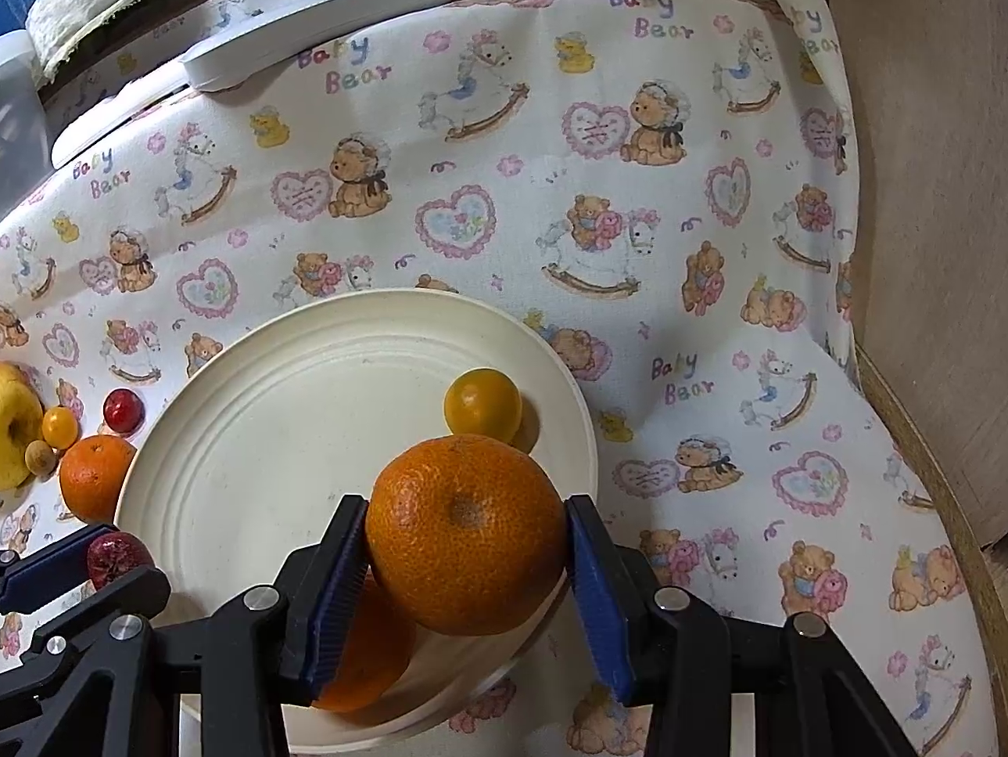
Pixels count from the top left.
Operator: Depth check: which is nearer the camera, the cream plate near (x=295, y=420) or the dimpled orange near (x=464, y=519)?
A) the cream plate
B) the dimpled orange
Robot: B
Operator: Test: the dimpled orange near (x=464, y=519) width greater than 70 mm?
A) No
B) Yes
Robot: A
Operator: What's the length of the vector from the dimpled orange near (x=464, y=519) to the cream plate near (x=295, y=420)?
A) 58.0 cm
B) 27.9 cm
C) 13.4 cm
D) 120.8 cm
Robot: C
